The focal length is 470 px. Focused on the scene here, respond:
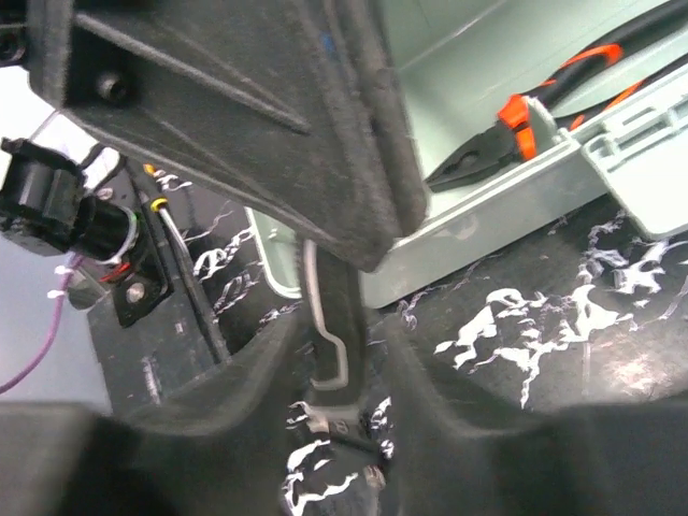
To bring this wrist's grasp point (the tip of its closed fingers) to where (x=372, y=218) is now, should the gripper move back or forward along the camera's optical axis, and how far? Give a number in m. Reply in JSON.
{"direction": "back", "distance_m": 0.044}

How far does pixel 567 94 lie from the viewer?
1.032ft

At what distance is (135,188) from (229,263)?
182 millimetres

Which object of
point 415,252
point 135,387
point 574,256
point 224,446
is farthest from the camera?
point 135,387

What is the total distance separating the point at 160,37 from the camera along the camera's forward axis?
3.71 inches

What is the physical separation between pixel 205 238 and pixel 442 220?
11.50 inches

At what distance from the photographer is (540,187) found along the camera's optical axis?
23.5cm

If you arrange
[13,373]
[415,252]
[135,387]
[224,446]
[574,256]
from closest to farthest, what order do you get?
[224,446] < [415,252] < [574,256] < [135,387] < [13,373]

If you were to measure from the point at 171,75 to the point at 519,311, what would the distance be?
0.258m

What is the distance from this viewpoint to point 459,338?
1.019 feet

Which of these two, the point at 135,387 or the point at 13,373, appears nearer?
the point at 135,387

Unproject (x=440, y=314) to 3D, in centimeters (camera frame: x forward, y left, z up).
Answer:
(32.2, -6.6, -3.9)

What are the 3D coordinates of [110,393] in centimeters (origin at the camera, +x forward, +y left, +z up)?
(44.4, 22.5, -13.1)

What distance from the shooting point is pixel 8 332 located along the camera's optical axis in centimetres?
55.9

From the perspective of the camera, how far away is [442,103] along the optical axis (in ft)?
1.215

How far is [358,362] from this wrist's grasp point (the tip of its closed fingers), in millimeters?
16

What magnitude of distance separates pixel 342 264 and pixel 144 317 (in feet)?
1.263

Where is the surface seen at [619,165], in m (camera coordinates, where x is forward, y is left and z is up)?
(0.207, -0.123, 0.042)

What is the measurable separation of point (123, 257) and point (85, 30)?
0.429m

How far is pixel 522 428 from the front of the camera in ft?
0.140

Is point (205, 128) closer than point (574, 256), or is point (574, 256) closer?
point (205, 128)

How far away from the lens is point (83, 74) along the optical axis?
9.8cm

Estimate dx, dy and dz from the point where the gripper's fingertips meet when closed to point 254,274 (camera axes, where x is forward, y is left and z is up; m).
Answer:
(0.261, 0.078, 0.006)

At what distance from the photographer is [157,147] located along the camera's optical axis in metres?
0.105

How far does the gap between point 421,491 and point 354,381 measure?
0.188 ft

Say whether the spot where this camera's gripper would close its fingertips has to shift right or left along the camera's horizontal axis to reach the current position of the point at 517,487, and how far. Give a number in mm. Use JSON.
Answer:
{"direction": "right", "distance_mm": 19}

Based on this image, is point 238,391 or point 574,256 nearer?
point 238,391
